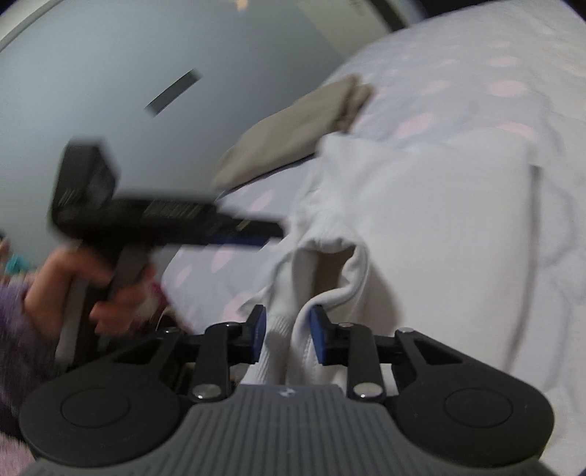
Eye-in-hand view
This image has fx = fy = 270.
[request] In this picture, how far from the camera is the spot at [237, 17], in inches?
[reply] approximately 66.2 inches
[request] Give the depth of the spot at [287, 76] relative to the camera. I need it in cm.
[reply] approximately 202.2 centimeters
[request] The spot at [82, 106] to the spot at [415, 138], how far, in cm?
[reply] approximately 187.4 centimeters
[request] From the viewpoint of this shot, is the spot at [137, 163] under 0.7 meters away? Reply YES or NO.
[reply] NO
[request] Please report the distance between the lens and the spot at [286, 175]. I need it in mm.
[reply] approximately 557 millimeters
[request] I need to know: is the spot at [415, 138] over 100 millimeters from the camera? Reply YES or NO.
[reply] YES
